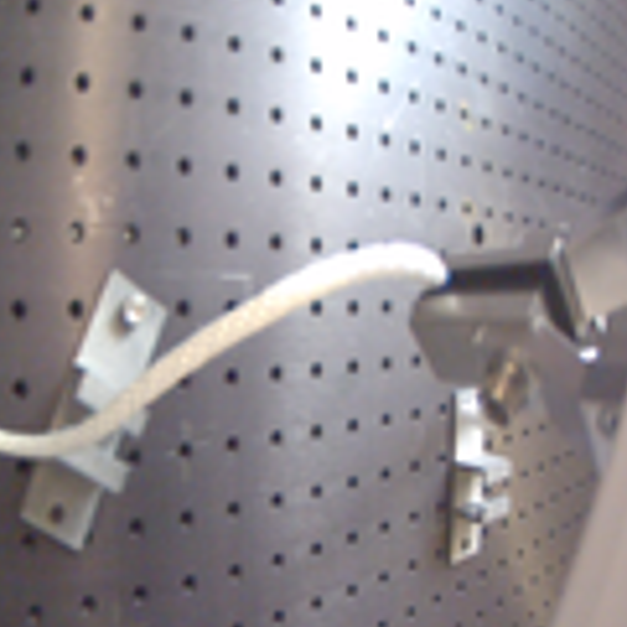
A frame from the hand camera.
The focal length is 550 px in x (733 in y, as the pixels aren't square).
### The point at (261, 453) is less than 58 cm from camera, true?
Yes.

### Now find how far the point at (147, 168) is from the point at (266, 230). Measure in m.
0.064 m.

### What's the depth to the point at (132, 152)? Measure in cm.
22.7 cm.

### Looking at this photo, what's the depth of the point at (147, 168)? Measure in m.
0.228 m.

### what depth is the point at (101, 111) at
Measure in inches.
8.5 in.

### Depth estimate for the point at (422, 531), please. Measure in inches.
12.9 in.

